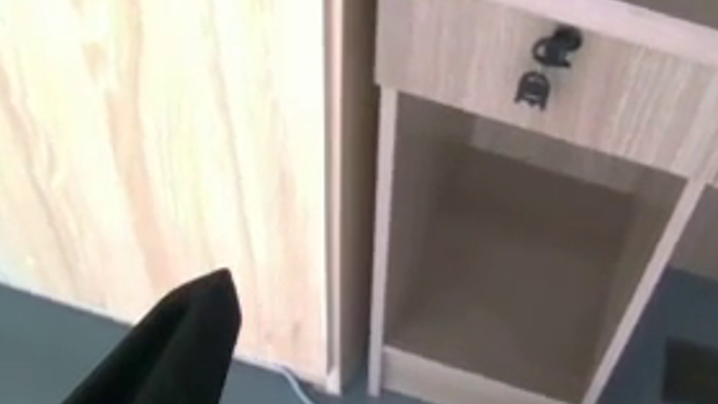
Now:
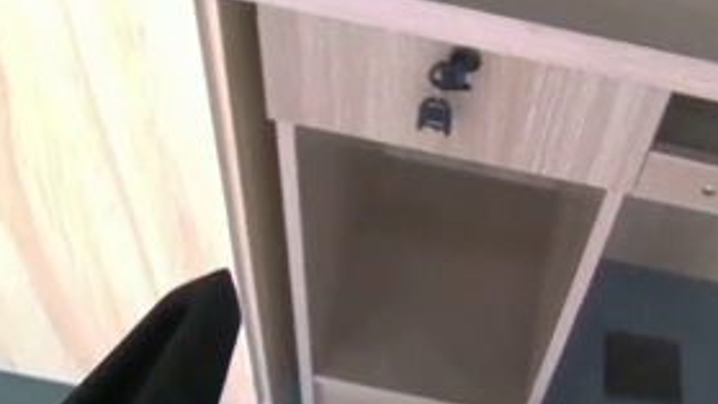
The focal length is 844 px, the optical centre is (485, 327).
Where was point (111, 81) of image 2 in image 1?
[238, 35]
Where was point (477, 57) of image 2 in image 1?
[579, 36]
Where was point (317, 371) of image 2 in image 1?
[387, 342]
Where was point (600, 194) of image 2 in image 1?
[682, 183]
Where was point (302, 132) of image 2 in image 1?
[404, 100]
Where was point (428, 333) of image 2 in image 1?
[497, 317]
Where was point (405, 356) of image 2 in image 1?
[472, 337]
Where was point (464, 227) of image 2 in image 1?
[540, 221]
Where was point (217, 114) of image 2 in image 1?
[329, 75]
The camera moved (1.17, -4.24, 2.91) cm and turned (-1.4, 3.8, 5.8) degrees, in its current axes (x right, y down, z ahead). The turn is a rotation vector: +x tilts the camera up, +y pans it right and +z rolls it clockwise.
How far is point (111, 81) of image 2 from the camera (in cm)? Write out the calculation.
Same point in image 1: (238, 35)
Lens distortion: small
Corrected for the turn = (238, 35) rotated by (1.4, -3.8, -5.8) degrees = (143, 35)
Shift in y = 35 - 81 = -46 px
Pixels from centre = 35 - 327 = -292 px
Depth = (focal length × move down - pixels from centre × move ahead) / shift = (844 × (-4.24) - (-292) × 2.91) / (-46) = (-3578.56 - (-849.72)) / (-46) = -2728.84 / (-46) = 59.3 cm
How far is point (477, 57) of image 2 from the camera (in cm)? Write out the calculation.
Same point in image 1: (579, 36)
Lens distortion: small
Corrected for the turn = (579, 36) rotated by (1.4, -3.8, -5.8) degrees = (492, 9)
Shift in y = 9 - 57 = -48 px
Pixels from centre = 9 - 327 = -318 px
Depth = (focal length × move down - pixels from centre × move ahead) / shift = (844 × (-4.24) - (-318) × 2.91) / (-48) = (-3578.56 - (-925.38)) / (-48) = -2653.18 / (-48) = 55.3 cm
